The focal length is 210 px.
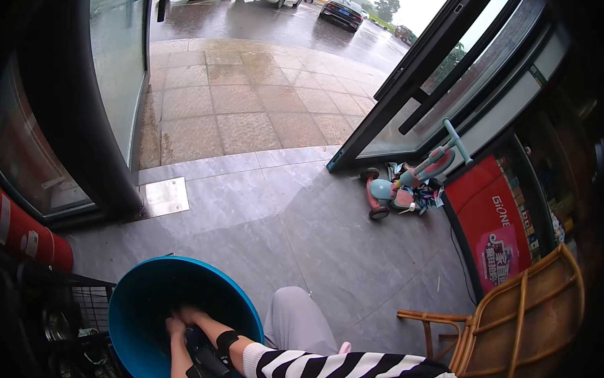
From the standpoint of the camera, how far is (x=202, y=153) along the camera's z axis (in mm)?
852

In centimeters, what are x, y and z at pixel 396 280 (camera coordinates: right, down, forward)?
(48.6, 46.6, 89.9)

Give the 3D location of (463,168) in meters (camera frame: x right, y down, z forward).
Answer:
(1.481, -0.193, 1.450)

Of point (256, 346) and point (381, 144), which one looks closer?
point (256, 346)

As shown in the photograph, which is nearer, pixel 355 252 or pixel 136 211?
pixel 136 211

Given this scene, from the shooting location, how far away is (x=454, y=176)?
4.891ft

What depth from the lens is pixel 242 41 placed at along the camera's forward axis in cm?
161.9

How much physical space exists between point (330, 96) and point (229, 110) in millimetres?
874

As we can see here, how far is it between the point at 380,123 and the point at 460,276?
1.350 metres

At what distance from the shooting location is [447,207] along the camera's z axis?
134.0cm

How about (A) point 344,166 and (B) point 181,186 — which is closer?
(B) point 181,186

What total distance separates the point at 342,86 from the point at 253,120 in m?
1.108

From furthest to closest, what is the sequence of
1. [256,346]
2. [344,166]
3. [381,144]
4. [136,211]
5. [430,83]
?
[381,144] > [344,166] > [430,83] > [136,211] > [256,346]

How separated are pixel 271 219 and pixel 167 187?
1.474ft

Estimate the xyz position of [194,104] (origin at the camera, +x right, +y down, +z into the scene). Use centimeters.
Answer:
(-59.9, -47.4, 96.9)

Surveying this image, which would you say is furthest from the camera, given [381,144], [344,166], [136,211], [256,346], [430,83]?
[381,144]

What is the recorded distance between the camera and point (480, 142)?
1.237 metres

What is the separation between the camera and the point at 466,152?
640 mm

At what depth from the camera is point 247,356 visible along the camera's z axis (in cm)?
21.3

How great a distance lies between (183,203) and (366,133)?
2.628 feet

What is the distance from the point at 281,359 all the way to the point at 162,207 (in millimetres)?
697

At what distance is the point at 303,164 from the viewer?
1023 mm

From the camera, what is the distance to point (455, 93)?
1.421 metres
